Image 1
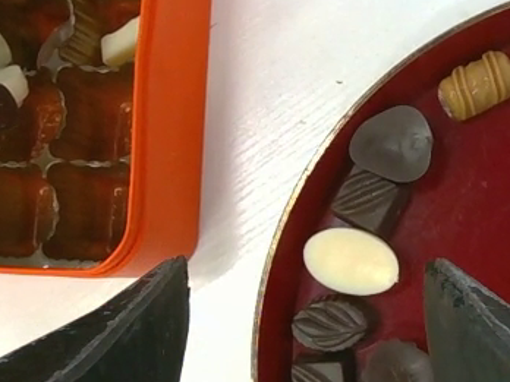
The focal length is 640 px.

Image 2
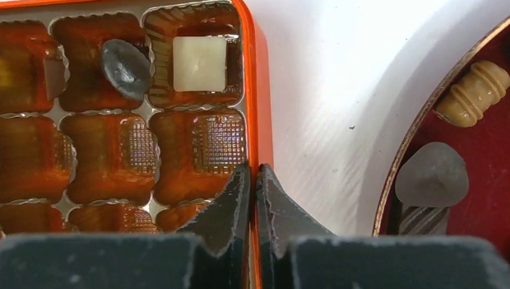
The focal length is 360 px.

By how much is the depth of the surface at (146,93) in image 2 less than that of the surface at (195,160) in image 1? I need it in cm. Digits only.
13.5
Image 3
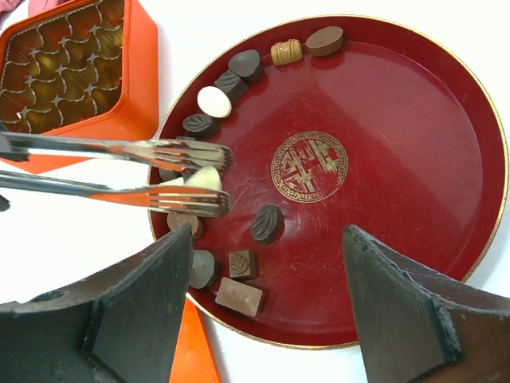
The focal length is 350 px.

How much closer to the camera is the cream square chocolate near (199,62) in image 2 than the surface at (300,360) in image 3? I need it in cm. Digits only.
9.9
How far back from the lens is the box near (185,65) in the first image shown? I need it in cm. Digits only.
29.5
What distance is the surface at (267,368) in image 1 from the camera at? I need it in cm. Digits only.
26.3
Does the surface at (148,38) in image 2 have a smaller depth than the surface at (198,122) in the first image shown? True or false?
True.
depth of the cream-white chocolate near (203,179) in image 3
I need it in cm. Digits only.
23.3
